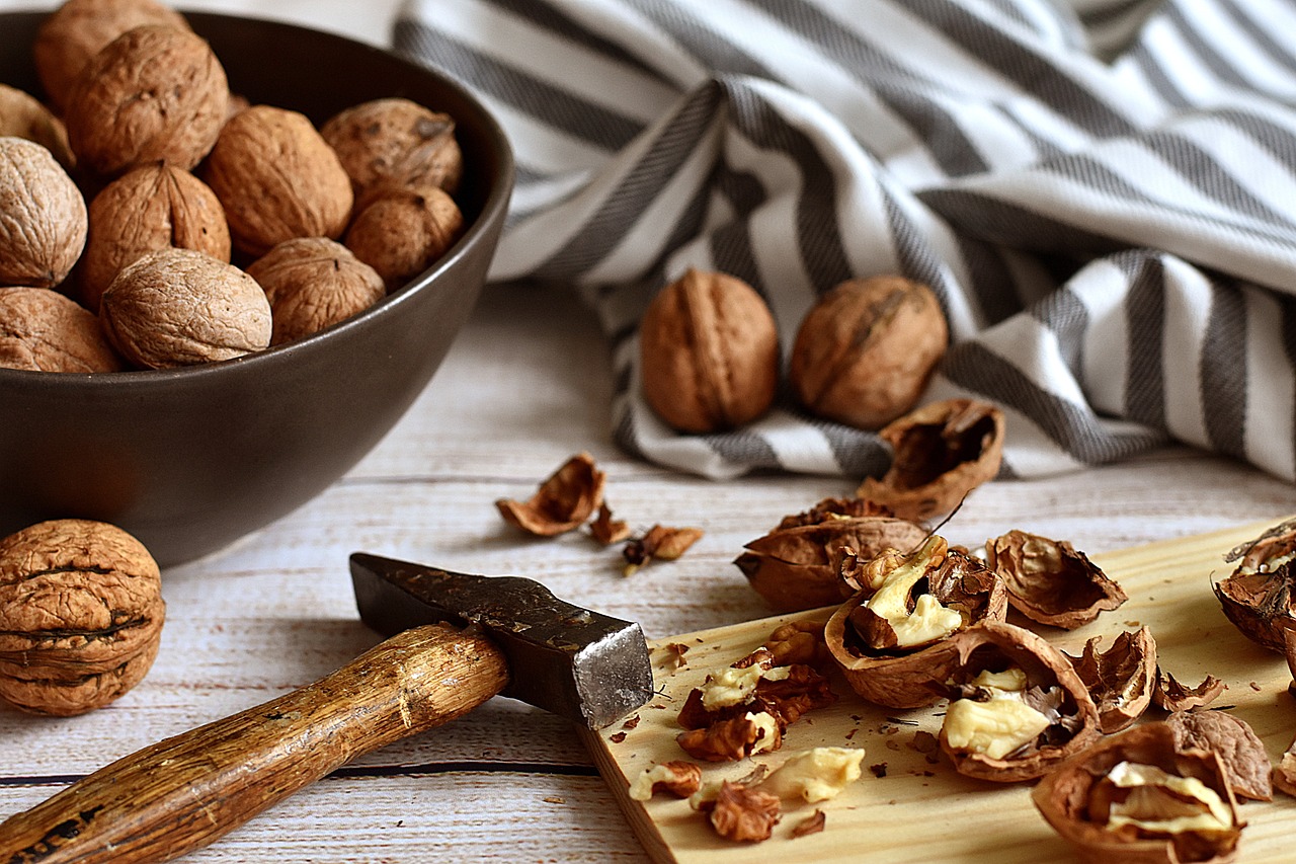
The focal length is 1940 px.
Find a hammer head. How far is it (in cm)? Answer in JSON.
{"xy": [522, 631], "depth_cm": 41.5}
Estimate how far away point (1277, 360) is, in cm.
53.6
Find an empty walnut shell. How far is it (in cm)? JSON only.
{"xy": [818, 558], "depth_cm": 45.8}
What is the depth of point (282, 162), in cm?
47.5
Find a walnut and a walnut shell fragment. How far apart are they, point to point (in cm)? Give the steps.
Walnut: pixel (184, 310), depth ≈ 42.2 cm
Walnut shell fragment: pixel (911, 622), depth ≈ 41.3 cm
Gap in the image plane ≈ 17.0 cm
Depth gap = 42.2 - 41.3 = 0.9 cm
Straight-line distance = √(gap in the image plane² + depth gap²) = √(17.0² + 0.9²) = 17.0 cm
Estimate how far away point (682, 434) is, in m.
0.556
